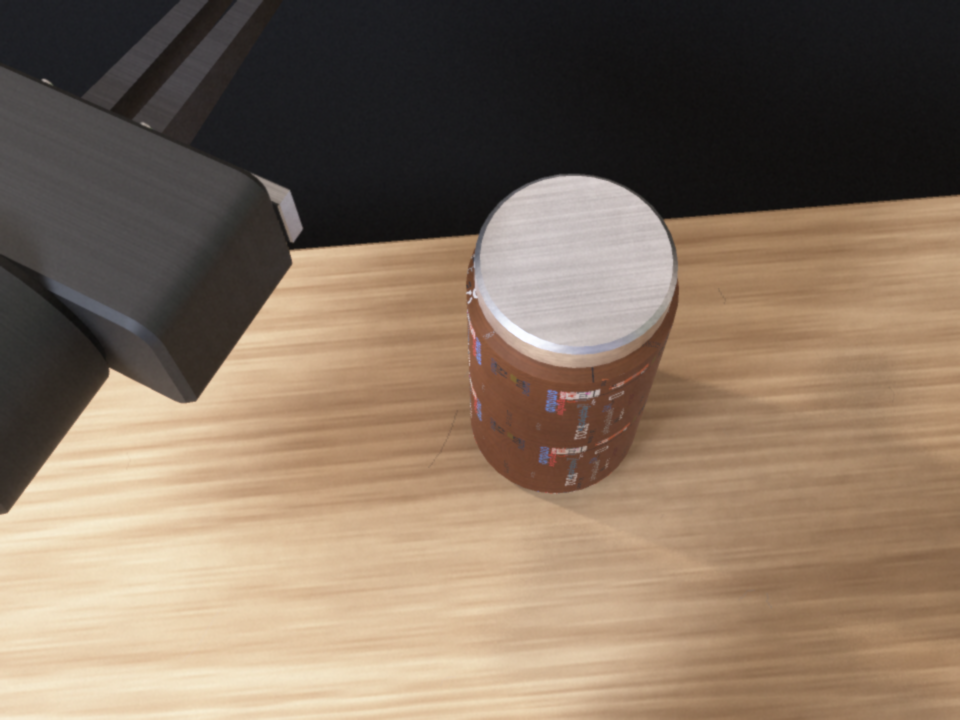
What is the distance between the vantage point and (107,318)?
29.5 cm

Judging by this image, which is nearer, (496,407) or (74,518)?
(496,407)

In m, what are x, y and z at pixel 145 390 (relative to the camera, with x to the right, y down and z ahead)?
(-0.153, 0.014, 0.550)

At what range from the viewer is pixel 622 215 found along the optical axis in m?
0.410

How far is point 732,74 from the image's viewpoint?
736mm

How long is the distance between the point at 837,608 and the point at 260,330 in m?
0.285

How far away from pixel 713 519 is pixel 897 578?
0.266 ft

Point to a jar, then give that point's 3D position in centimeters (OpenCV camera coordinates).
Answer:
(566,328), at (2.8, -1.0, 39.3)

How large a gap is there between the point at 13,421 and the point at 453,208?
22.78 inches

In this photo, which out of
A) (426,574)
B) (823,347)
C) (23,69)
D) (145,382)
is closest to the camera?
(145,382)

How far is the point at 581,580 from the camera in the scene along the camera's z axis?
1.688 ft

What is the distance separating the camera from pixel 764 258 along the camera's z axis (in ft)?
1.888

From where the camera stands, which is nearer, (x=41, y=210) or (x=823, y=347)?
(x=41, y=210)

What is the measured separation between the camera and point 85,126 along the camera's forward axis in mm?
319

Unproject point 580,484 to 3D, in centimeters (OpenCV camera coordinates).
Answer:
(4.3, 5.3, 51.6)

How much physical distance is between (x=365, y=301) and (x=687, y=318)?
0.497ft

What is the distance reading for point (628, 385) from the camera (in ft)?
1.390

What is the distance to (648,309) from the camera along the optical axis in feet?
1.298
